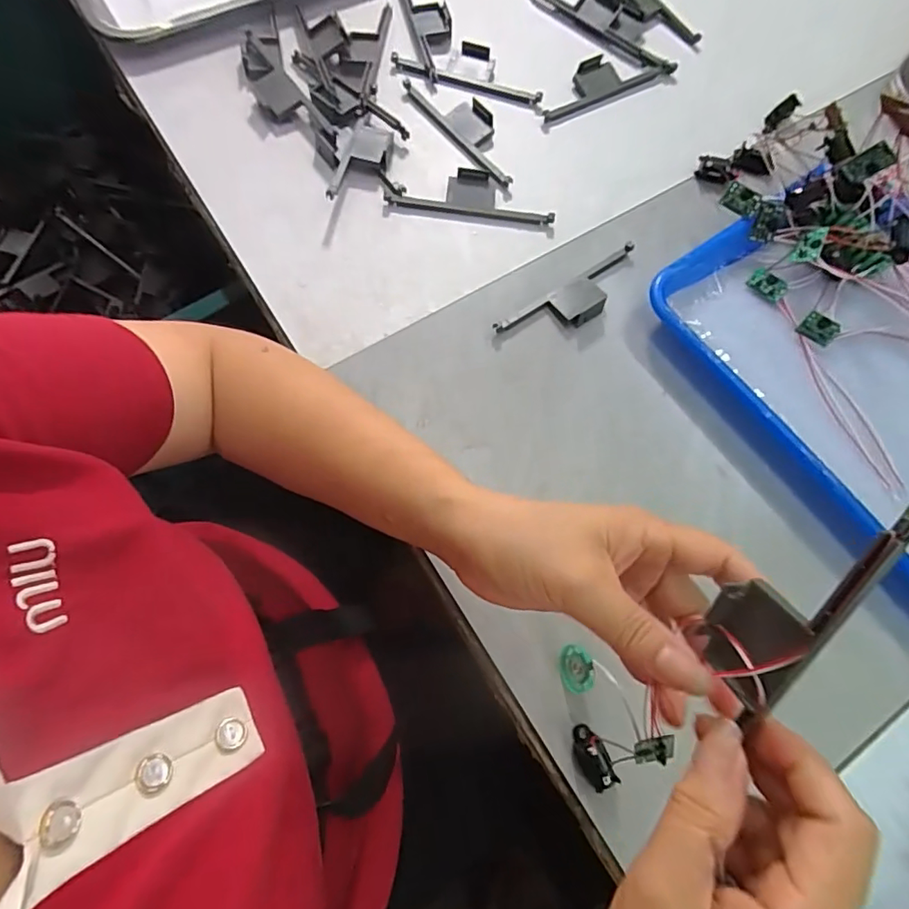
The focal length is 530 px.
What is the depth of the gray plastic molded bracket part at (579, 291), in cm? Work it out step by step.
Edge pixels: (495, 333), (634, 247)
Real size ≈ 12.8 cm
Size in the image = sqrt((634 - 495)^2 + (333 - 247)^2) = 163 px
Distance = focal length * real size / size in the image = 530 * 12.8 / 163 = 41.6 cm
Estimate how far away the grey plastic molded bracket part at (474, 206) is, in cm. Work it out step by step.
Edge pixels: (383, 196), (555, 214)
Real size ≈ 14.4 cm
Size in the image = sqrt((555 - 383)^2 + (214 - 196)^2) = 173 px
Distance = focal length * real size / size in the image = 530 * 14.4 / 173 = 44.1 cm
